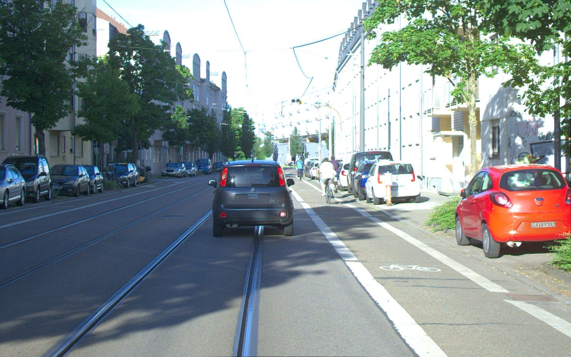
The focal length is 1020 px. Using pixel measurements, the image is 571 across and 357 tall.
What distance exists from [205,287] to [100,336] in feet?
10.8

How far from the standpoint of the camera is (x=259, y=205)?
761 inches

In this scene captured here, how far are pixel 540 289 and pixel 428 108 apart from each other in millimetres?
36439

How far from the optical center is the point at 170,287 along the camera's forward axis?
39.2 feet

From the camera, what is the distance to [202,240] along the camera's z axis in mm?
18740

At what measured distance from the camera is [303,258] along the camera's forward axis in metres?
15.4

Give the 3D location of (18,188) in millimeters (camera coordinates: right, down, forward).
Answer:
(-8869, 445, 34064)

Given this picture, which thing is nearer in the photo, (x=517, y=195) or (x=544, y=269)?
(x=544, y=269)

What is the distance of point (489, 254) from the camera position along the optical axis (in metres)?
17.0

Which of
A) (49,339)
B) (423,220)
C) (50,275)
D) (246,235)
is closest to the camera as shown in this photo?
(49,339)

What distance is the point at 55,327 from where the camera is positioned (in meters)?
9.09

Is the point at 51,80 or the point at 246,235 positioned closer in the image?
the point at 246,235

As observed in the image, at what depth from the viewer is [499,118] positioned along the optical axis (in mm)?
34059

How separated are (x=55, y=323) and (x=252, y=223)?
10676 millimetres

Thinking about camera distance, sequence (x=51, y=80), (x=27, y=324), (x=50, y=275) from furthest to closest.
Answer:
(x=51, y=80) > (x=50, y=275) > (x=27, y=324)

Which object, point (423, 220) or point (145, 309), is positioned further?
point (423, 220)

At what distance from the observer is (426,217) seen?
26.8 m

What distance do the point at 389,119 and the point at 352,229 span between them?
146ft

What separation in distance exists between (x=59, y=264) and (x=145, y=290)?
328 cm

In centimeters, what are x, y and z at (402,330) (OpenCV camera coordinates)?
(105, 137, 904)

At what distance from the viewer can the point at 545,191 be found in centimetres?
1627

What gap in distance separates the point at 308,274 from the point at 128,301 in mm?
3266

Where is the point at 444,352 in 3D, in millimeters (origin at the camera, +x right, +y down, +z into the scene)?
(1283, 1401, 8121)
